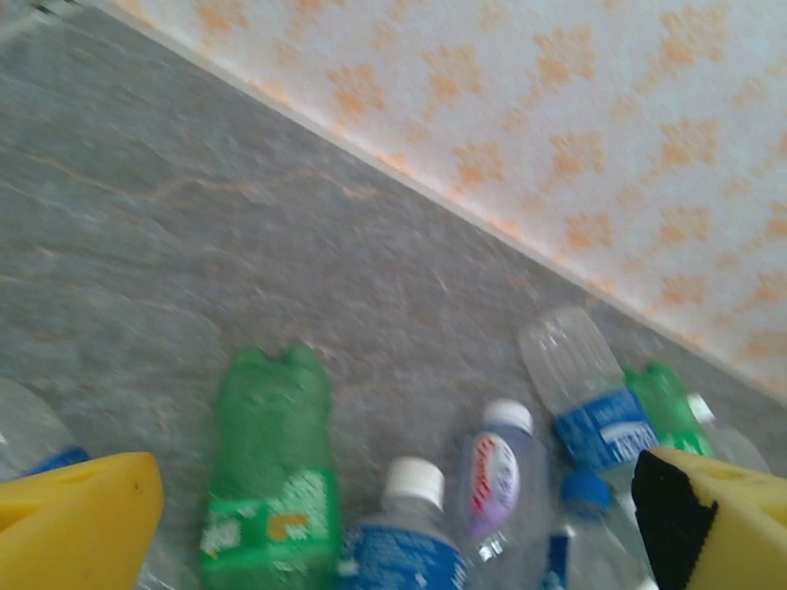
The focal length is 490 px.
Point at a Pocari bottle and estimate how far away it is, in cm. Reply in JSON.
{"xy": [400, 550], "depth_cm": 21.8}
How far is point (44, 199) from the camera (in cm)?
29.4
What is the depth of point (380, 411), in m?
0.324
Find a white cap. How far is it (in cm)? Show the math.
Pixel: (413, 476)
Edges: (387, 474), (442, 486)
Apparent size = sqrt((442 - 387)^2 + (486 - 474)^2) = 56 px
Real size: about 3.1 cm
Depth = focal length * real size / apparent size = 490 * 3.1 / 56 = 27.1 cm
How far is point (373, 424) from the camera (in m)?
0.315
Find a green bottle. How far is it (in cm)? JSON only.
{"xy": [272, 535], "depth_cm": 19.7}
